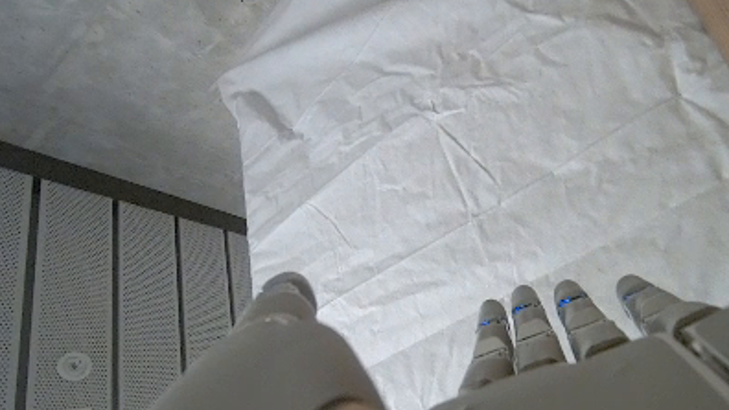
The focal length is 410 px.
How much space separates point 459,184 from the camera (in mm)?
616

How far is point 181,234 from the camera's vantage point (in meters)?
1.729

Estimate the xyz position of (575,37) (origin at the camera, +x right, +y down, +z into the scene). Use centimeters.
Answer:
(29.3, -21.2, 55.3)

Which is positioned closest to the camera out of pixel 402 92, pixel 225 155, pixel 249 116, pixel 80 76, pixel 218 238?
pixel 402 92

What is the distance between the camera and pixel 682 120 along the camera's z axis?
448 millimetres

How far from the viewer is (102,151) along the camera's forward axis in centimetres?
153.1

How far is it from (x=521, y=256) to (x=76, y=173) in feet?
5.083

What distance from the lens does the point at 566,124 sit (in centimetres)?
53.8

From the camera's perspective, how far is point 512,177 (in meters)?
0.568

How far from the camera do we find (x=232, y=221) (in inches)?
76.03

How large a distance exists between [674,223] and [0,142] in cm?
175.6

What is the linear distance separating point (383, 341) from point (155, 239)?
127.9cm

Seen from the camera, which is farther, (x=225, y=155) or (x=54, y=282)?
(x=225, y=155)

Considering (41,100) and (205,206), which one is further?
(205,206)

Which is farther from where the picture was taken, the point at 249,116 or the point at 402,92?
the point at 249,116

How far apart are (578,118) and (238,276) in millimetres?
1558

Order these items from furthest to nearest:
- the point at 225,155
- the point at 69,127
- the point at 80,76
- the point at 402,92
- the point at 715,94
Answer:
the point at 225,155 > the point at 69,127 > the point at 80,76 > the point at 402,92 > the point at 715,94

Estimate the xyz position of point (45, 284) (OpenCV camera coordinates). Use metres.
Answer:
(-0.905, 0.226, 1.357)

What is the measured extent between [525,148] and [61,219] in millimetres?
1468

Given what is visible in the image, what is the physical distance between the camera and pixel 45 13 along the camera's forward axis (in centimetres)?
115.6

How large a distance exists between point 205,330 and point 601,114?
149.8 centimetres

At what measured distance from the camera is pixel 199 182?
1739mm

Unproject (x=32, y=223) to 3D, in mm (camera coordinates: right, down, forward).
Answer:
(-958, 67, 1413)
